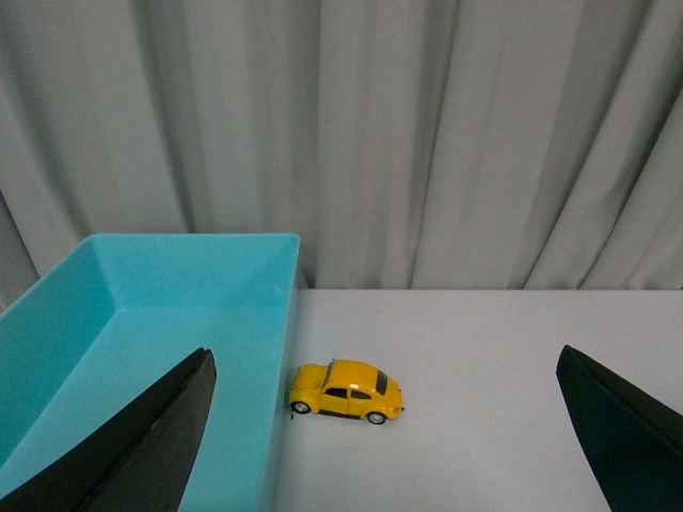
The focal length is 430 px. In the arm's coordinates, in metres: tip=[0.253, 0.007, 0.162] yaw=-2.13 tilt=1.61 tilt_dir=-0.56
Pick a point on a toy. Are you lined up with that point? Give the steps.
Toy: pixel (345, 388)
Going straight down, the gripper lands: below the picture
Error right in the picture ≈ 0.000 m
Error up in the picture ≈ 0.203 m
Picture right, in the arm's axes = (cos(yaw), sin(yaw)) = (cos(-2.13), sin(-2.13)) = (-0.531, -0.848)
Picture up, in the arm's axes = (-sin(yaw), cos(yaw)) = (0.848, -0.531)
Move = error right × picture right + error up × picture up = 0.000 × (-0.531, -0.848) + 0.203 × (0.848, -0.531) = (0.172, -0.108) m
Goal = tip + move = (0.253, 0.007) + (0.172, -0.108) = (0.425, -0.101) m
Distance to move = √(0.172² + (-0.108)²) = 0.203 m
Lined up (within 0.02 m)? 0.203 ≥ 0.02, so no
